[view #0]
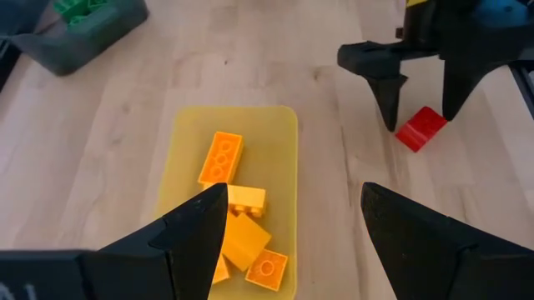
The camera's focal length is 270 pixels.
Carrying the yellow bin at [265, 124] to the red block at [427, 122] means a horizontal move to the right in the frame.
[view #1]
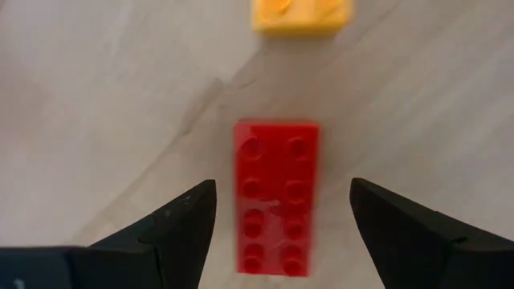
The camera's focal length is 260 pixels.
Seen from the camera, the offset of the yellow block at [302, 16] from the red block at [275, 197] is 0.8 cm right, 6.1 cm up and 1.0 cm back.
